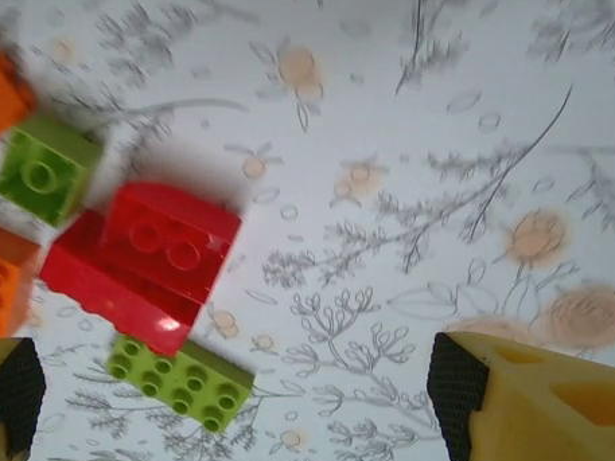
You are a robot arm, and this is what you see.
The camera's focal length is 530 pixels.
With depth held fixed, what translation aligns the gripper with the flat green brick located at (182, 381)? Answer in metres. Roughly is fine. 0.02 m left, 0.12 m down.
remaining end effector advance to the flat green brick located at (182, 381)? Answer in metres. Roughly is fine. 0.10 m.
